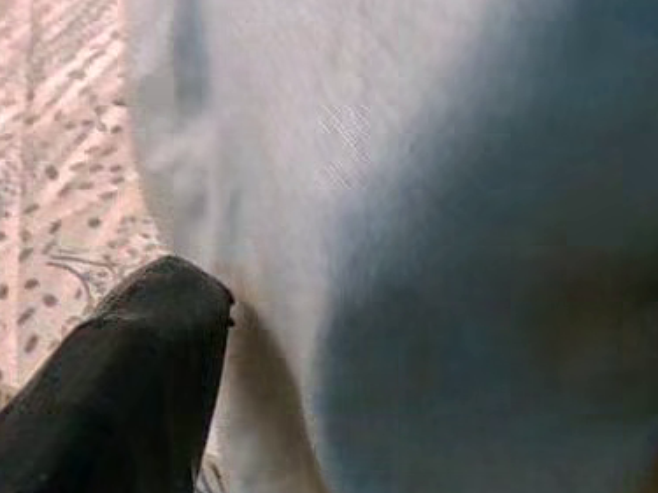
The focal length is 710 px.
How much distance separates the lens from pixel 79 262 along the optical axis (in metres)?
0.312

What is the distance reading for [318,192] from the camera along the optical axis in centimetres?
7.1

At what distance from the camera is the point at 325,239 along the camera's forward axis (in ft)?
0.227

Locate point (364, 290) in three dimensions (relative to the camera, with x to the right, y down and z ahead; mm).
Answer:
(3, 4, 67)

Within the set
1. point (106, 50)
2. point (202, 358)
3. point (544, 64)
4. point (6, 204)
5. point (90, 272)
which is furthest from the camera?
point (106, 50)

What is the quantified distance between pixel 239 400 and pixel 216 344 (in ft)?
0.079

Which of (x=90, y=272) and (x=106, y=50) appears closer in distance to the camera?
(x=90, y=272)

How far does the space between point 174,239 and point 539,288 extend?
0.086 m

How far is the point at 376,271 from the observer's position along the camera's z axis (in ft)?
0.217

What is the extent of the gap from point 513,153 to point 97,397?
43mm

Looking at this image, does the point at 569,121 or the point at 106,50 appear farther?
the point at 106,50

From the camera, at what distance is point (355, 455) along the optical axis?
0.076 m

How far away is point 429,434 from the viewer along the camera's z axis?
0.077 m

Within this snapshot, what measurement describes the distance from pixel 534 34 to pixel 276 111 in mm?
32

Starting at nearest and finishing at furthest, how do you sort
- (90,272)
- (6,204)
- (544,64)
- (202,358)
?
(544,64), (202,358), (90,272), (6,204)

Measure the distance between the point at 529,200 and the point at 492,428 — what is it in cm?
2.9

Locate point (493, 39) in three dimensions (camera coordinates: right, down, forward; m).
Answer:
(0.014, -0.018, 0.061)

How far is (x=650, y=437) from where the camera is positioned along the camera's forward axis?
8.5cm

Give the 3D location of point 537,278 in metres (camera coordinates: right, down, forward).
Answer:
(0.021, 0.003, 0.069)

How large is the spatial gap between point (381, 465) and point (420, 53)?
4.3 cm

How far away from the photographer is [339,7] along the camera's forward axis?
74mm

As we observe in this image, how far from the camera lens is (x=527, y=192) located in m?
0.064

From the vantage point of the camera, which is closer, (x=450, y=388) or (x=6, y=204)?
(x=450, y=388)
